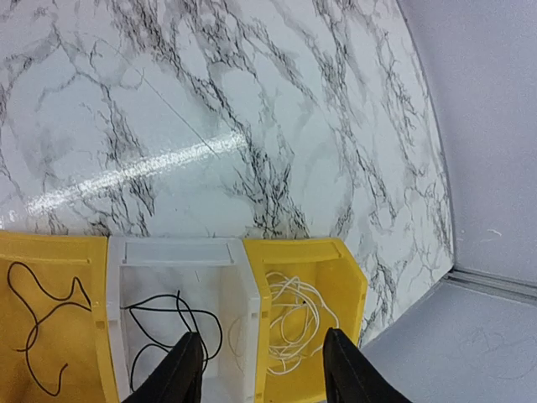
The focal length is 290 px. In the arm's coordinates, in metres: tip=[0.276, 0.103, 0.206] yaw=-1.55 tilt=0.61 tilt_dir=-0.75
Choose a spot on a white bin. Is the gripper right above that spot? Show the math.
White bin: pixel (176, 249)
Going straight down, the gripper lands at: (182, 257)
Gap right in the picture ≈ -0.004 m
Gap up in the picture ≈ 0.005 m
Picture right, in the arm's axes = (cos(yaw), sin(yaw)) = (cos(-1.55), sin(-1.55)) = (0.021, -1.000)
Picture up, in the arm's axes = (-sin(yaw), cos(yaw)) = (1.000, 0.021)
Move = gap right × picture right + gap up × picture up = -0.004 × (0.021, -1.000) + 0.005 × (1.000, 0.021) = (0.005, 0.004) m
Target = tip + move = (0.276, 0.103) + (0.005, 0.004) = (0.281, 0.107) m
Length of the move = √(0.005² + 0.004²) = 0.006 m
Lined up (within 0.02 m)? 0.006 < 0.02, so yes
